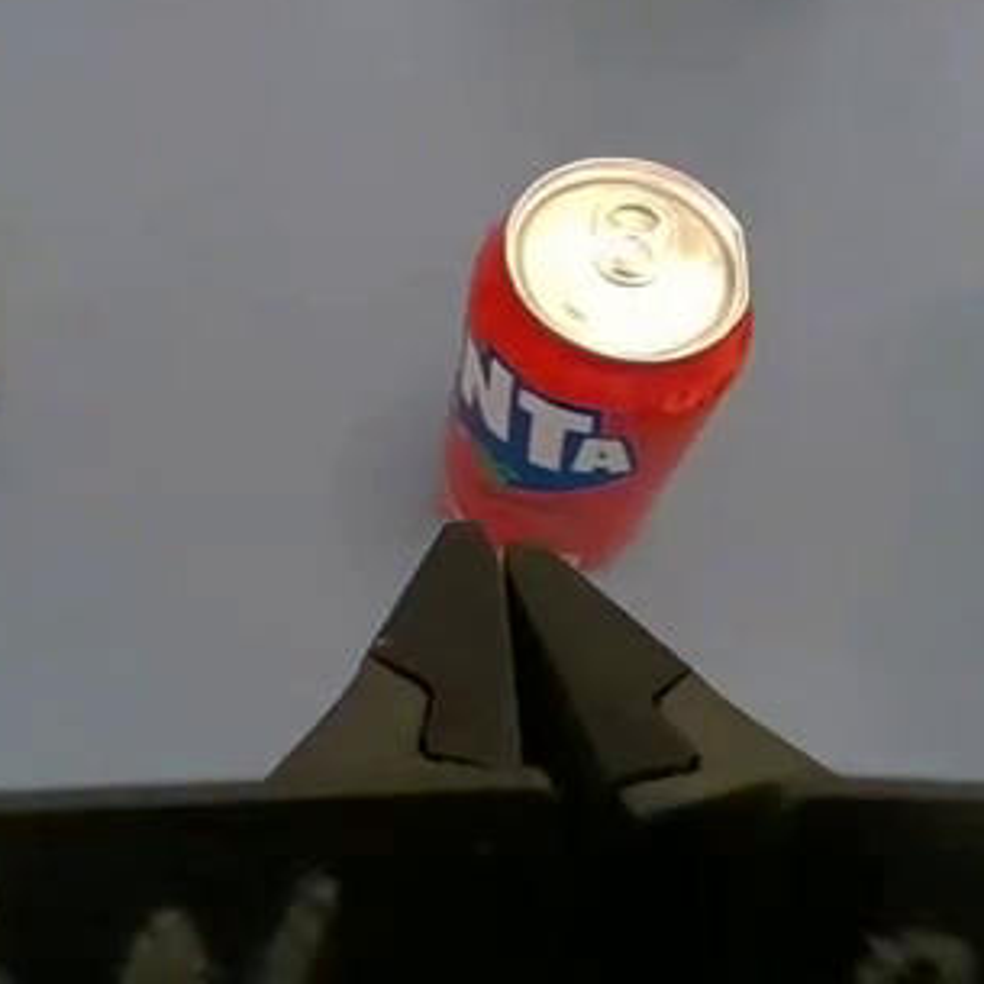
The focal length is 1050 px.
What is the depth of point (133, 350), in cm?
35.4
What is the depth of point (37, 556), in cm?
31.9
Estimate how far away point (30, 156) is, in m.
0.390
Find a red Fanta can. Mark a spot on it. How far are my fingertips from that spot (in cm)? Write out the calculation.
Where the fingertips would meet: at (510, 589), depth ≈ 10.9 cm
Red Fanta can: at (604, 353), depth ≈ 21.9 cm
Forward = object depth - fingertip depth = 21.9 - 10.9 = 11.0 cm
Right of the fingertips ≈ 3.0 cm
Down from the fingertips ≈ -3.0 cm
Straight-line distance = √(forward² + right² + down²) = √(11.0² + 3.0² + (-3.0)²) = 11.8 cm
